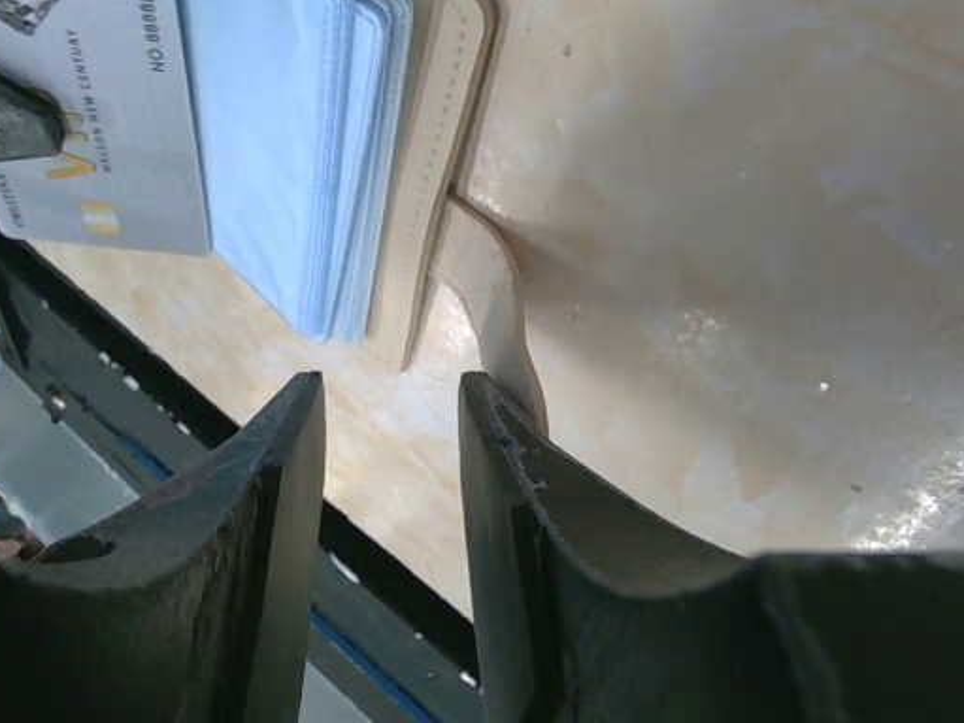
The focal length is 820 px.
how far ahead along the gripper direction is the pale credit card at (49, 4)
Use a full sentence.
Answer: Ignoring sideways offset, the pale credit card at (49, 4) is ahead of the fingertips along the approach axis by 62 millimetres.
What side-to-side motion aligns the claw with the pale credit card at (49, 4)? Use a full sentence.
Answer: The lateral offset of the pale credit card at (49, 4) from the gripper fingertips is 67 millimetres left.
